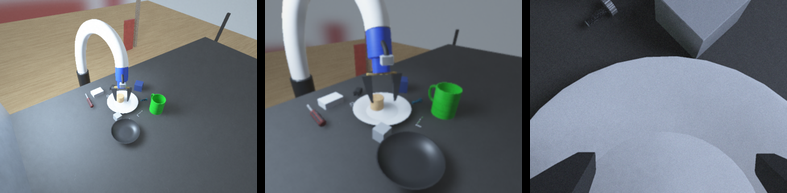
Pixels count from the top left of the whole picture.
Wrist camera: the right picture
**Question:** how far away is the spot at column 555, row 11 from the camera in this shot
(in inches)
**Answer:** around 7.5 inches

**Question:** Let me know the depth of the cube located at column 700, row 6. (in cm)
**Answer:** around 15.2 centimeters

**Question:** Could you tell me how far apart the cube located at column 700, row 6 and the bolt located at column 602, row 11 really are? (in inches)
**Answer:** around 2.5 inches

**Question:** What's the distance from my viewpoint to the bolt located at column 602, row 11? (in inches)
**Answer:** around 7.2 inches

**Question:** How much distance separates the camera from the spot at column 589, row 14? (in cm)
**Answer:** around 19.1 centimeters

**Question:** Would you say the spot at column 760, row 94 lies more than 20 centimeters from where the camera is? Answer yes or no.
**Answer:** no

